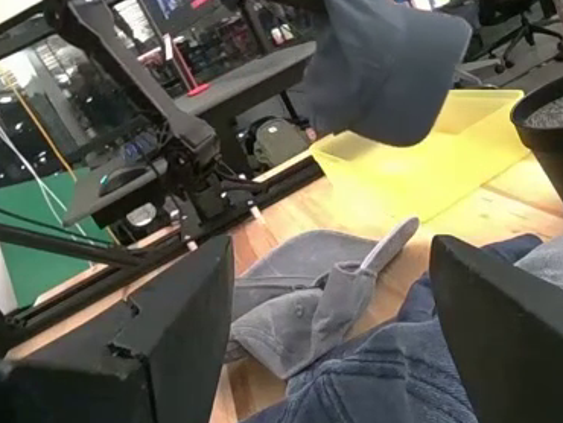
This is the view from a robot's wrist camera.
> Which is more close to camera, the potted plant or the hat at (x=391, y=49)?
potted plant
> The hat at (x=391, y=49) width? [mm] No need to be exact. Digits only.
154
